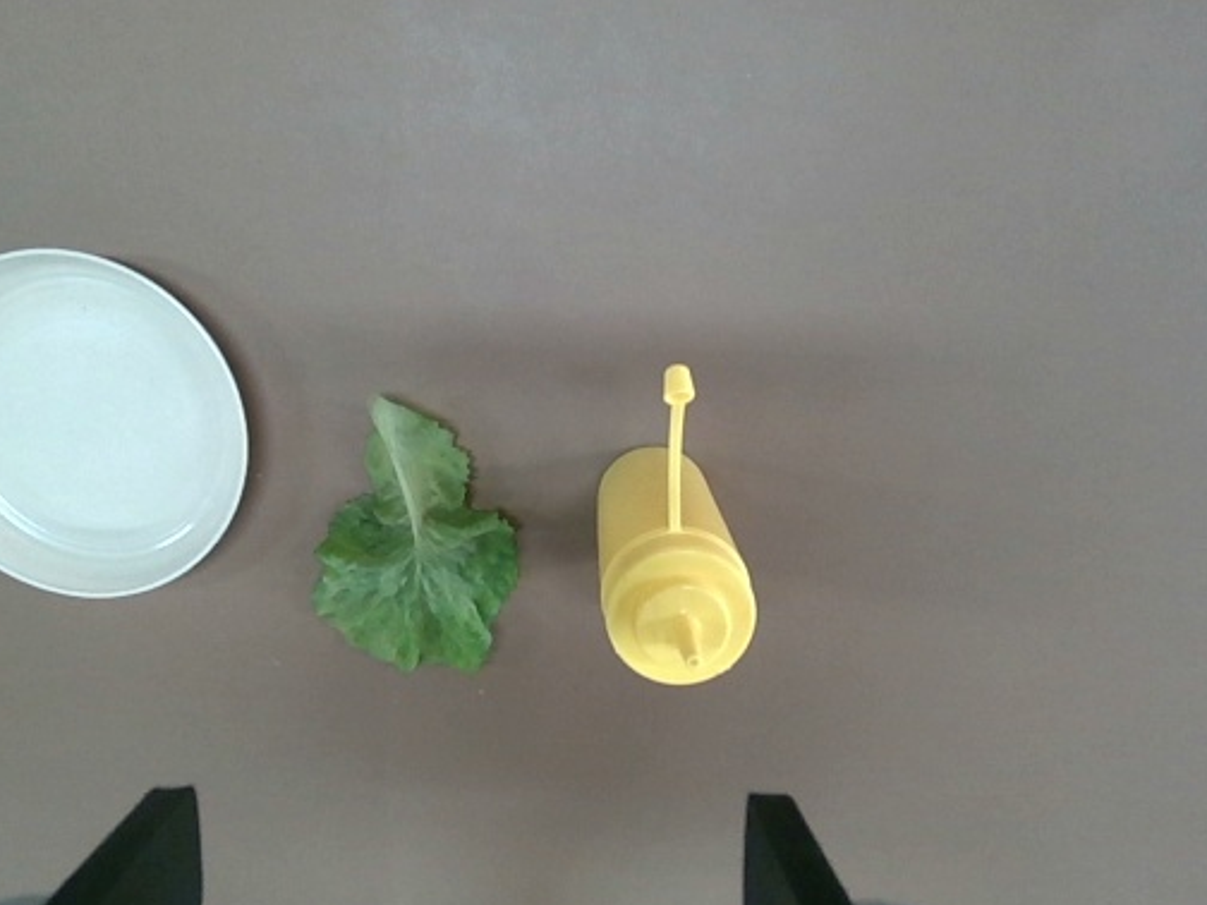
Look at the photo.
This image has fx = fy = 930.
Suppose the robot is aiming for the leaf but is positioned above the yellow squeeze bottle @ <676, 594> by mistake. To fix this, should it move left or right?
left
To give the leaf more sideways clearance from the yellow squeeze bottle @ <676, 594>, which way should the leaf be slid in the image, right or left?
left
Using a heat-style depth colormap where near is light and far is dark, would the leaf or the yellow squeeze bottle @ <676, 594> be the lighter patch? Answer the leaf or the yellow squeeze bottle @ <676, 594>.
the yellow squeeze bottle
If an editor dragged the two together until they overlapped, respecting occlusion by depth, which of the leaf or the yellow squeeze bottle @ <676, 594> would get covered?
the leaf
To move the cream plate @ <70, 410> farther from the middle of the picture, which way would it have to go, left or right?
left
